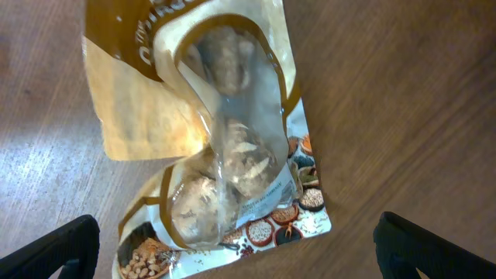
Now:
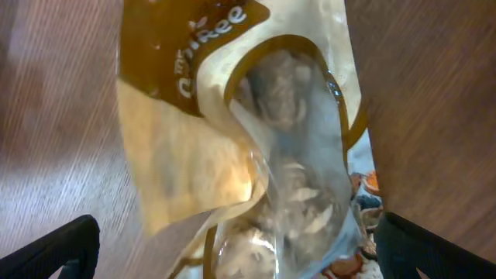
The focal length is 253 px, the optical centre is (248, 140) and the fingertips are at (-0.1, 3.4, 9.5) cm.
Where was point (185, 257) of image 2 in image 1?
[144, 196]
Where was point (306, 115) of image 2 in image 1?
[250, 85]
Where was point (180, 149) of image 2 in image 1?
[139, 103]
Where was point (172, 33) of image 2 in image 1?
[134, 7]
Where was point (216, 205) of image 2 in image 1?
[171, 155]
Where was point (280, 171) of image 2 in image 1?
[225, 129]
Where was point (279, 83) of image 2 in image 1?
[224, 54]
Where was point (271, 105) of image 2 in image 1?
[218, 72]
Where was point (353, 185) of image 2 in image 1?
[290, 146]
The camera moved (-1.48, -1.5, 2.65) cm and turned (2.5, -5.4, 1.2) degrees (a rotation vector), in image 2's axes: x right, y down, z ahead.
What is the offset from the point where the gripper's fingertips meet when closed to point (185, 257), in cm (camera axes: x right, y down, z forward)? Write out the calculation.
Same point in image 1: (144, 196)
Lens distortion: small
Corrected for the turn = (144, 196) rotated by (-2.5, 5.4, -1.2) degrees = (171, 208)
Shift in y = 208 − 257 = -49 px
Pixels from centre = 208 − 140 = 68 px
Depth = (focal length × move down − pixels from centre × move ahead) / shift = (253 × (-1.5) − 68 × 2.65) / (-49) = (-379.5 − 180.2) / (-49) = -559.7 / (-49) = 11.4 cm
Right of the camera = (x − centre x) × depth / focal length = (185 − 248) × 11.4 / 253 = -2.8 cm
Down from the camera = (y − centre y) × depth / focal length = (257 − 140) × 11.4 / 253 = 5.3 cm
Offset = (right, down, depth) − fingertips = (-2.8, 5.3, 11.4) − (-0.1, 3.4, 9.5) = (-2.7, 1.9, 1.9) cm
Would the fingertips close on that exact spot? no
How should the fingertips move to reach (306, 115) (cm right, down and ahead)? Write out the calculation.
Same point in image 1: (250, 85)
Lens distortion: small
Corrected for the turn = (250, 85) rotated by (-2.5, 5.4, -1.2) degrees = (273, 96)
Shift in x = 273 − 306 = -33 px
Pixels from centre = 273 − 248 = 25 px
Depth = (focal length × move right − pixels from centre × move ahead) / shift = (253 × (-1.48) − 25 × 2.65) / (-33) = (-374.44 − 66.25) / (-33) = -440.69 / (-33) = 13.4 cm
Right of the camera = (x − centre x) × depth / focal length = (306 − 248) × 13.4 / 253 = 3.1 cm
Down from the camera = (y − centre y) × depth / focal length = (115 − 140) × 13.4 / 253 = -1.3 cm
Offset = (right, down, depth) − fingertips = (3.1, -1.3, 13.4) − (-0.1, 3.4, 9.5) = (3.2, -4.7, 3.9) cm
Would the fingertips close on that exact spot? no
